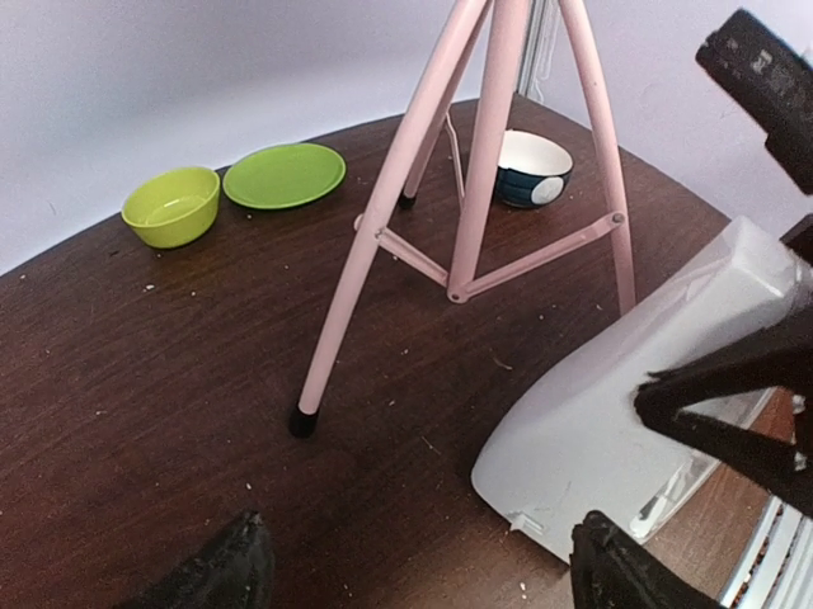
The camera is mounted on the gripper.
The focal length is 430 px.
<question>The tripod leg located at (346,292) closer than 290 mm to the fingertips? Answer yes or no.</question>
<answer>Yes</answer>
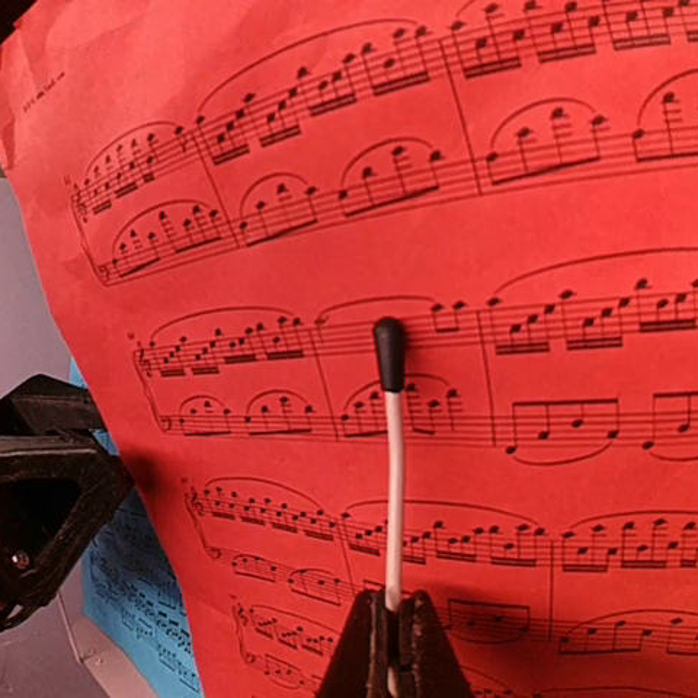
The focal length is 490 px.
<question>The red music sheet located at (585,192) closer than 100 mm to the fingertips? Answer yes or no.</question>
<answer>Yes</answer>
